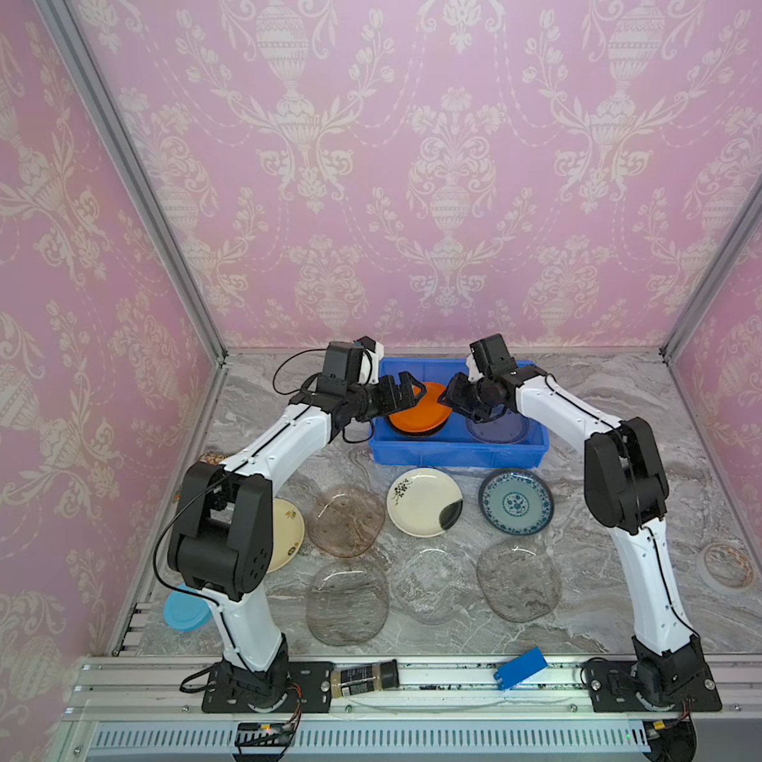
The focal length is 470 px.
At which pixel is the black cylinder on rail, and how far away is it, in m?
(383, 675), 0.737 m
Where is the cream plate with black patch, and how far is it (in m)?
(425, 501), 0.960 m
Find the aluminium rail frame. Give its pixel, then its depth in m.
(432, 712), 0.734 m
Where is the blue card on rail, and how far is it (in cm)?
(511, 673), 75.0 cm
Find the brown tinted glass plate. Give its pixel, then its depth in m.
(346, 521), 0.943 m
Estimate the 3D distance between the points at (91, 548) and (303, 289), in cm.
67.0
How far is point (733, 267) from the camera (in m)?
1.030
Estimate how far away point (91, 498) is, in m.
0.801
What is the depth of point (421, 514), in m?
0.940
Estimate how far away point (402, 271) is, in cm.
108.3
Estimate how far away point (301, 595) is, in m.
0.849
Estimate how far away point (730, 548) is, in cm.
88.7
